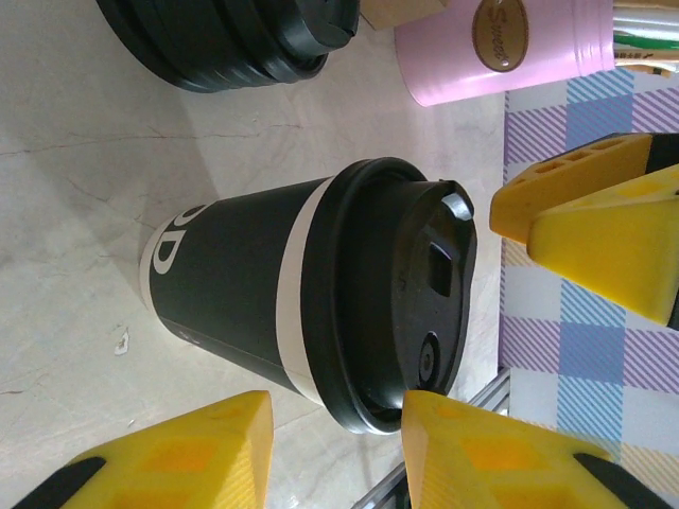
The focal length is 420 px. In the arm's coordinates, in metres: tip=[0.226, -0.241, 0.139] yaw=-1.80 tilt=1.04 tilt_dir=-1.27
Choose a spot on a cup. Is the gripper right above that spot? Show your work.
Cup: at (318, 297)
Spot straight below the gripper: (78, 348)
Gap right in the image ≈ 0.006 m
Gap up in the image ≈ 0.025 m
Image right, in the arm's axes = (cos(yaw), sin(yaw)) = (cos(-1.80), sin(-1.80)) = (-0.227, -0.974)
Image up, in the arm's axes = (-sin(yaw), cos(yaw)) = (0.974, -0.227)
Move = gap right × image right + gap up × image up = 0.006 × (-0.227, -0.974) + 0.025 × (0.974, -0.227) = (0.023, -0.012) m
Goal = tip + move = (0.226, -0.241) + (0.023, -0.012) = (0.249, -0.253) m
Distance to move = √(0.023² + (-0.012)²) = 0.026 m
Lined up (within 0.02 m)? 0.026 ≥ 0.02, so no
